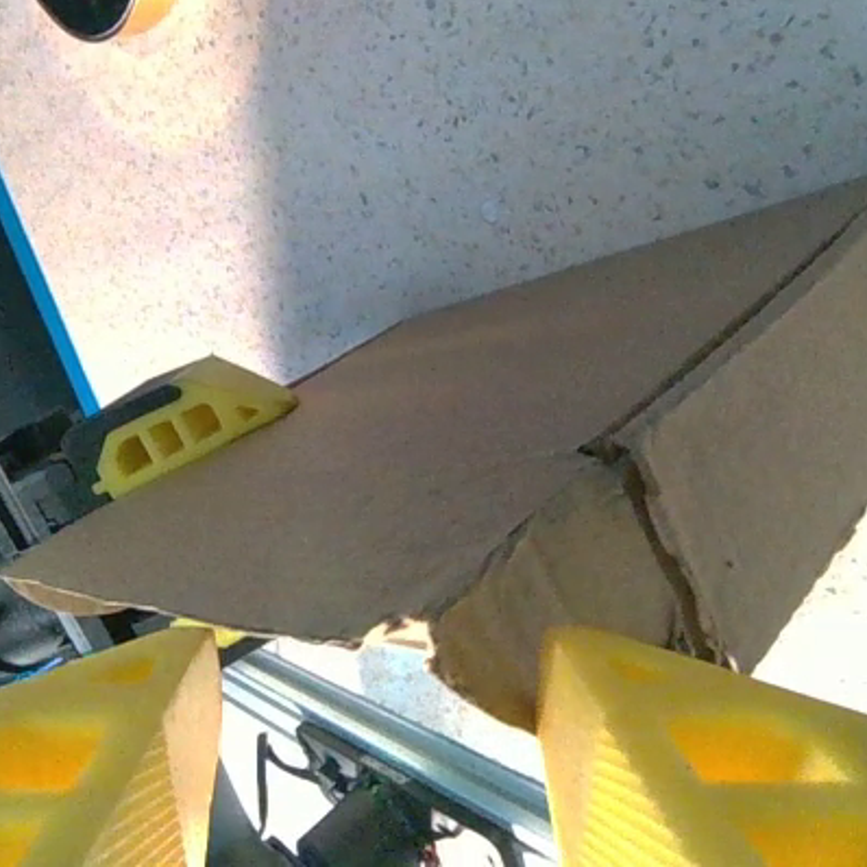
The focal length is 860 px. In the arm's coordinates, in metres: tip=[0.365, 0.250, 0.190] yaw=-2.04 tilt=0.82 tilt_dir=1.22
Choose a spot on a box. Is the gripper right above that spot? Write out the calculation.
Box: at (635, 443)
Spot straight below the gripper: (435, 623)
Offset right in the image ~ 0.002 m
Offset up in the image ~ 0.008 m
Image right, in the arm's axes = (cos(yaw), sin(yaw)) = (cos(-2.04), sin(-2.04)) = (-0.452, -0.892)
Image up, in the arm's axes = (-sin(yaw), cos(yaw)) = (0.892, -0.452)
Move = offset right * image right + offset up * image up = 0.002 * (-0.452, -0.892) + 0.008 * (0.892, -0.452) = (0.006, -0.005) m
Target = tip + move = (0.365, 0.250) + (0.006, -0.005) = (0.371, 0.245) m
Length of the move = sqrt(0.006**2 + (-0.005)**2) = 0.008 m
Lined up (within 0.02 m)? 0.008 < 0.02, so yes
